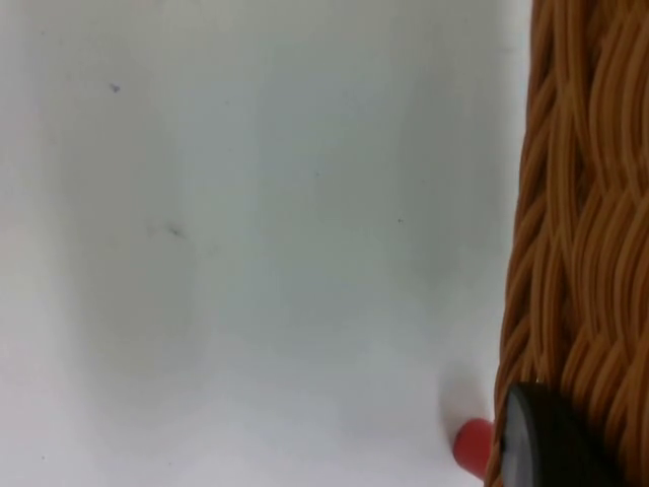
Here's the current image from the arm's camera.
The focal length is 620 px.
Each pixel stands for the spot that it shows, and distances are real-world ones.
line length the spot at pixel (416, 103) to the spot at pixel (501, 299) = 11.4 centimeters.
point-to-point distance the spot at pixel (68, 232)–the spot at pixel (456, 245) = 18.3 centimeters.
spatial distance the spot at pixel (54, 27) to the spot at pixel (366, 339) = 18.5 centimeters.
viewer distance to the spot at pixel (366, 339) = 29.9 centimeters.
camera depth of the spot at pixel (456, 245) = 31.8 centimeters.
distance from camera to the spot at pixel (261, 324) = 27.4 centimeters.
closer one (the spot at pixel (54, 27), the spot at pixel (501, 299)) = The spot at pixel (54, 27).
